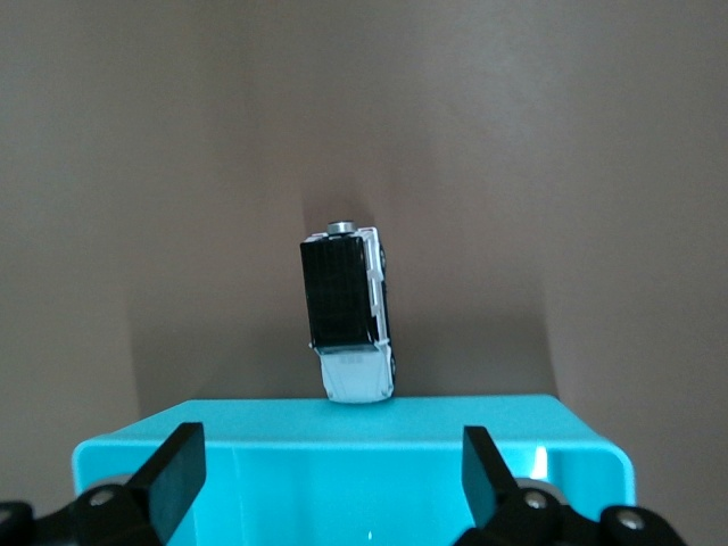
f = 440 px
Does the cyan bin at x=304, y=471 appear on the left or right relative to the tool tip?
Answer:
left
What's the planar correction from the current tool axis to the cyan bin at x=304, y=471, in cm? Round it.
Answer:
3 centimeters to the left; 8 centimeters down
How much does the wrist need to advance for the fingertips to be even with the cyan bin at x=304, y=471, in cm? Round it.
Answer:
~11 centimeters
